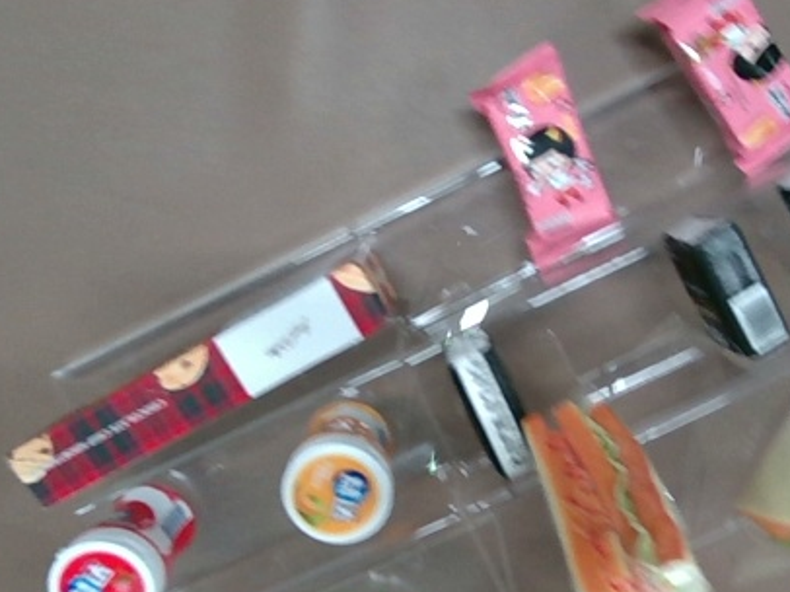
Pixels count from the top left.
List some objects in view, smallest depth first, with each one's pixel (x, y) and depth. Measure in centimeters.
white bottle: [339, 485], 38.4 cm
small black box: [715, 263], 38.8 cm
red plaid box: [333, 314], 41.9 cm
pink snack packet: [530, 108], 44.3 cm

